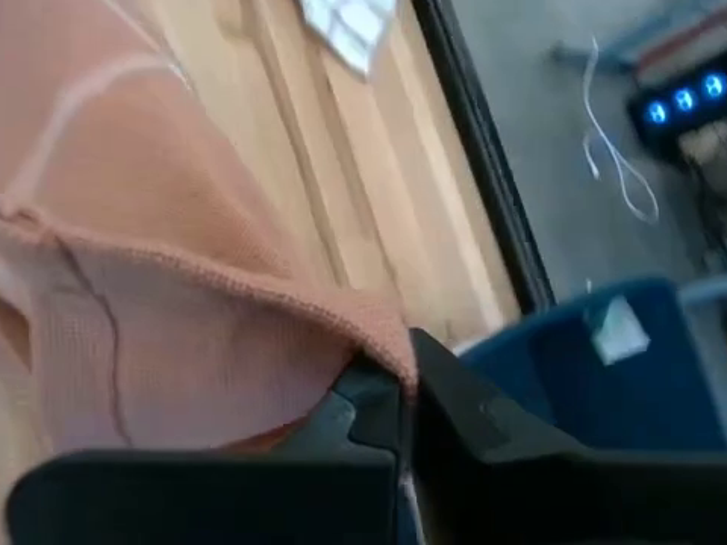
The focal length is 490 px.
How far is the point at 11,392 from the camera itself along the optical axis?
0.795 ft

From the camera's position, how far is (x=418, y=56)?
49.8 cm

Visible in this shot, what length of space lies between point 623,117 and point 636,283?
8.378ft

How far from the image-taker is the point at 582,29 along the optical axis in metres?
2.496

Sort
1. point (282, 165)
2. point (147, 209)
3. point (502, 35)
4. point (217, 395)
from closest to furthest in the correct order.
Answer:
point (217, 395) < point (147, 209) < point (282, 165) < point (502, 35)

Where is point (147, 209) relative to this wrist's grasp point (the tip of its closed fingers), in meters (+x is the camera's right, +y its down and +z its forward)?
(-0.076, -0.038, 0.041)

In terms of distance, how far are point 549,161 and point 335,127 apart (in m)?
1.812

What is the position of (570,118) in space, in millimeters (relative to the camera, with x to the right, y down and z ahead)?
(924, -687, 2195)

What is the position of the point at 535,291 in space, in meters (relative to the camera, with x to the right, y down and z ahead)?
(0.172, 0.019, 0.494)

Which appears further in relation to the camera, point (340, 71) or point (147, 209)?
point (340, 71)

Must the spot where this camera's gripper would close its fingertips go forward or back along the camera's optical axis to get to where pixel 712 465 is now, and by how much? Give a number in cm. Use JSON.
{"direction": "back", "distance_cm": 7.4}

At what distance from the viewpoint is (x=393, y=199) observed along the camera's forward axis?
42.9 cm

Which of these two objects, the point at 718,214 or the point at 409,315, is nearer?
the point at 409,315

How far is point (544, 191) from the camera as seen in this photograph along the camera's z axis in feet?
6.358

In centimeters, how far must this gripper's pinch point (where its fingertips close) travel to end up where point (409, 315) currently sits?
29.8

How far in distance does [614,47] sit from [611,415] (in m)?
2.573

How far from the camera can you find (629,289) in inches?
14.69

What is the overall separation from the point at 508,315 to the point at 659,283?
0.135 meters

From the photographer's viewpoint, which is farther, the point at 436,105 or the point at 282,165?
the point at 436,105

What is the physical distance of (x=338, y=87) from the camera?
1.394ft

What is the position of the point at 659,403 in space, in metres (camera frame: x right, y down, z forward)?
(0.246, 0.109, 0.408)

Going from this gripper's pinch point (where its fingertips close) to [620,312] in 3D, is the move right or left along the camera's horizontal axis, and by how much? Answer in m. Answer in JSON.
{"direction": "right", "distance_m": 0.203}

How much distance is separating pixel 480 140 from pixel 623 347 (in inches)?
9.17

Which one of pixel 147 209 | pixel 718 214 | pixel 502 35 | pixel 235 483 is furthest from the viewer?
pixel 718 214

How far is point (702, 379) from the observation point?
386 millimetres

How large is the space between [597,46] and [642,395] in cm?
259.8

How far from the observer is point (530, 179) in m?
1.902
